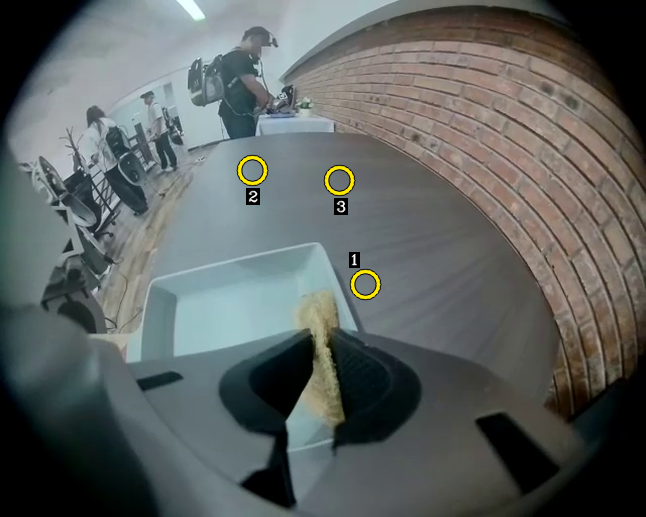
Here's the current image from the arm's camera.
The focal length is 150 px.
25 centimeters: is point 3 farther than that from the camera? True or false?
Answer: True.
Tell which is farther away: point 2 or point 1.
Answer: Point 2.
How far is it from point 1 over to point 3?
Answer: 25.2 centimeters.
